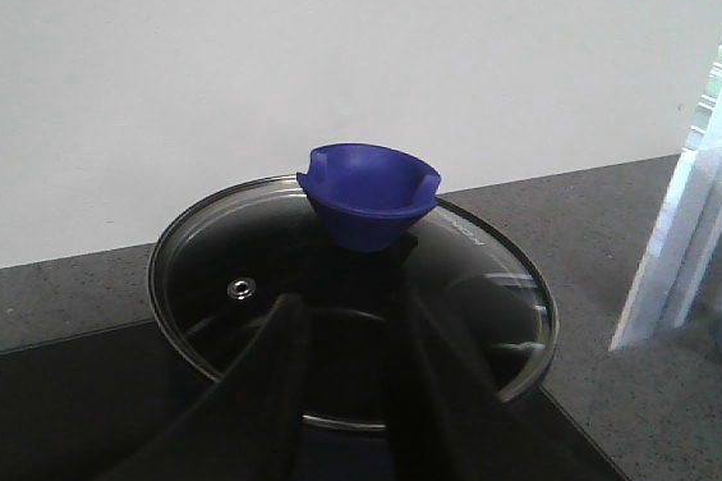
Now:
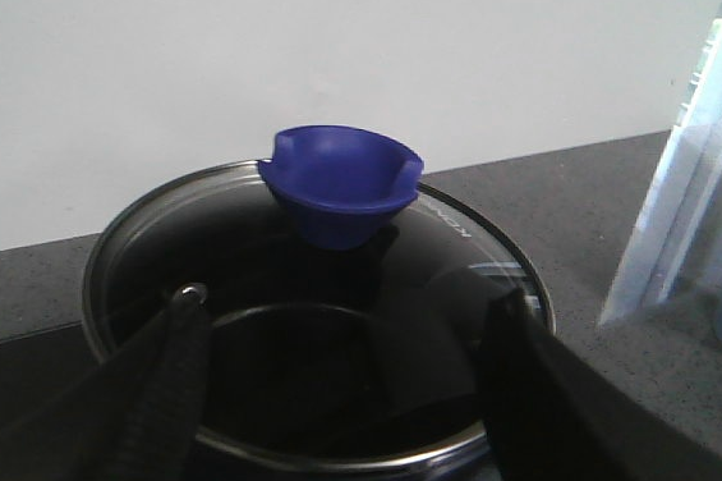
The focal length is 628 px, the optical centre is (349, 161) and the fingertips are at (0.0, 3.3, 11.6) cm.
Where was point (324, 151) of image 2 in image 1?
[354, 165]
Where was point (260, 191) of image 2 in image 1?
[295, 202]
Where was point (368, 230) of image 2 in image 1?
[393, 234]
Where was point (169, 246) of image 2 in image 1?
[217, 249]
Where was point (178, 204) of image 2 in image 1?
[223, 212]
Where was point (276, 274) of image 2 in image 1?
[310, 275]
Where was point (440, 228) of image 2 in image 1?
[455, 238]
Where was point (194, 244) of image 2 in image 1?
[239, 248]
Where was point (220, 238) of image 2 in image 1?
[261, 243]
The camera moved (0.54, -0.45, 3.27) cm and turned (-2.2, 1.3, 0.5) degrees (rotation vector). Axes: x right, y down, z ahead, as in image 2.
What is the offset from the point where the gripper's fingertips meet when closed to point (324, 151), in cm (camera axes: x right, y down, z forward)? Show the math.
Match in image 1: (354, 165)
Lens distortion: small
With the camera's turn undone = (354, 165) rotated by (2.2, -1.3, -0.5) degrees = (340, 141)
Parallax in x = 340 - 324 = 16 px
Pixels from centre = 340 - 349 = -9 px
Depth = (focal length · move right - pixels from centre · move ahead) / parallax = (628 · 0.54 - (-9) · 3.27) / 16 = (339.12 - (-29.43)) / 16 = 368.55 / 16 = 23.0 cm
Right of the camera = (x - centre x) · depth / focal length = (324 - 349) · 23.0 / 628 = -0.9 cm
Down from the camera = (y - centre y) · depth / focal length = (151 - 161) · 23.0 / 628 = -0.4 cm
From the fingertips = (right, down, depth) - fingertips = (-0.9, -0.4, 23.0) - (0.0, 3.3, 11.6) = (-0.9, -3.7, 11.4) cm
Is that point where the fingertips would close? no
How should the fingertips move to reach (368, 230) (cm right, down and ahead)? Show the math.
Match in image 1: (393, 234)
Lens distortion: small
With the camera's turn undone = (393, 234) rotated by (2.2, -1.3, -0.5) degrees = (379, 209)
Parallax in y = 209 - 230 = -21 px
Pixels from centre = 209 - 161 = 48 px
Depth = (focal length · move down - pixels from centre · move ahead) / parallax = (628 · (-0.45) - 48 · 3.27) / (-21) = (-282.6 - 156.96) / (-21) = -439.56 / (-21) = 20.9 cm
Right of the camera = (x - centre x) · depth / focal length = (368 - 349) · 20.9 / 628 = 0.6 cm
Down from the camera = (y - centre y) · depth / focal length = (230 - 161) · 20.9 / 628 = 2.3 cm
From the fingertips = (right, down, depth) - fingertips = (0.6, 2.3, 20.9) - (0.0, 3.3, 11.6) = (0.6, -1.0, 9.3) cm
Is that point where the fingertips would close? no
